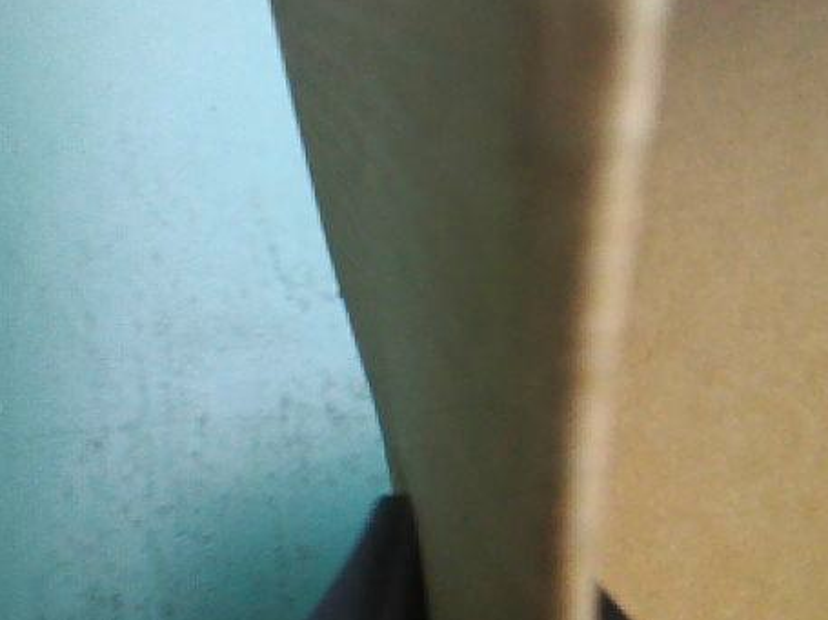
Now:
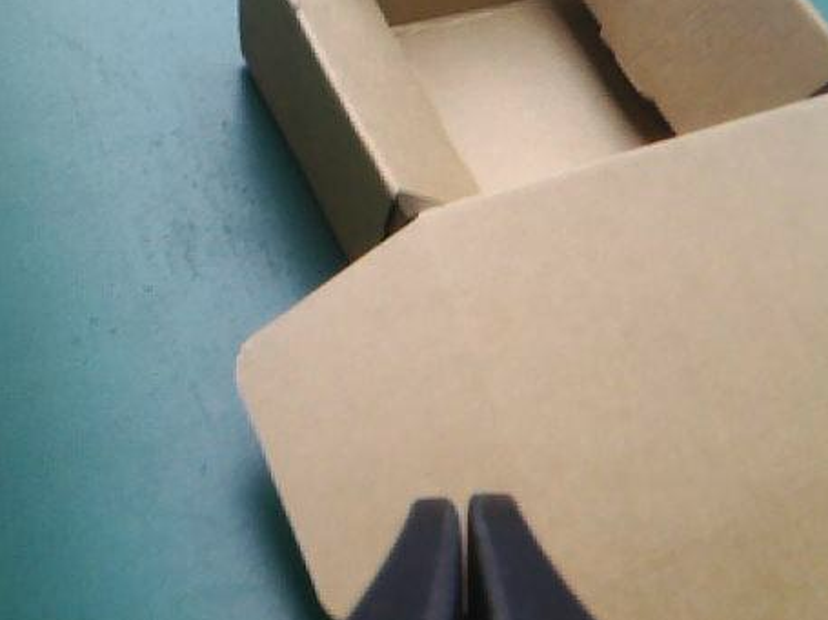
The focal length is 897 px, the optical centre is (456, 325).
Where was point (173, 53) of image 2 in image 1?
[114, 307]
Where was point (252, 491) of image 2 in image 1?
out of view
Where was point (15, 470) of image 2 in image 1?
out of view
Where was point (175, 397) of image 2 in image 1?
out of view
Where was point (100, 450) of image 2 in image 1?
out of view
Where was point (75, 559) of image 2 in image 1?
out of view
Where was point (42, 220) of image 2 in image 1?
out of view
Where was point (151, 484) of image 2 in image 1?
out of view
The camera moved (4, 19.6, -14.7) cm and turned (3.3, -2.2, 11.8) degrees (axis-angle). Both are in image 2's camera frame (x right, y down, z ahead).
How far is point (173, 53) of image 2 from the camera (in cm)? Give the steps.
In image 1: (114, 307)
Lens distortion: small
Without the rotation = (114, 307) rotated by (-3.3, 2.2, -11.8) degrees = (161, 424)
Parallax in y = 424 - 53 = 371 px
Pixels from centre = 424 - 325 = 99 px
Depth = (focal length * move down - pixels from centre * move ahead) / parallax = (897 * 19.6 - 99 * (-14.7)) / 371 = (17581.2 - (-1455.3)) / 371 = 19036.5 / 371 = 51.3 cm
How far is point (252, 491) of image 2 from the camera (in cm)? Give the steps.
In image 1: out of view, so can't triangulate
Estimated depth: about 41.1 cm
